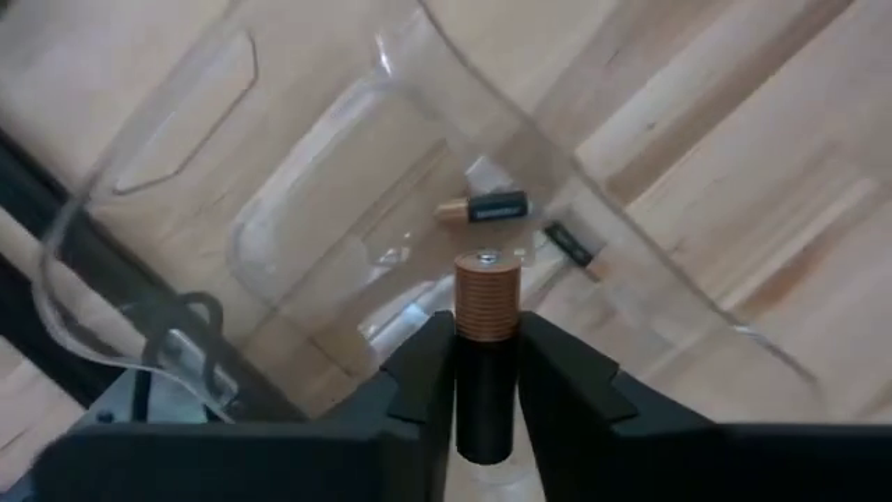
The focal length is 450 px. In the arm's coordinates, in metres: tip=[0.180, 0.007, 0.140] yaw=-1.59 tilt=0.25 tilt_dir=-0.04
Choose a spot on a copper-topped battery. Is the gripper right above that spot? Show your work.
Copper-topped battery: at (487, 314)
Spot straight below the gripper: (490, 333)
Gap right in the picture ≈ -0.003 m
Gap up in the picture ≈ 0.009 m
Picture right, in the arm's axes = (cos(yaw), sin(yaw)) = (cos(-1.59), sin(-1.59)) = (-0.019, -1.000)
Picture up, in the arm's axes = (-sin(yaw), cos(yaw)) = (1.000, -0.019)
Move = gap right * picture right + gap up * picture up = -0.003 * (-0.019, -1.000) + 0.009 * (1.000, -0.019) = (0.009, 0.003) m
Target = tip + move = (0.180, 0.007) + (0.009, 0.003) = (0.189, 0.010) m
Length of the move = sqrt(0.009^2 + 0.003^2) = 0.009 m
Lined up (within 0.02 m)? 0.009 < 0.02, so yes
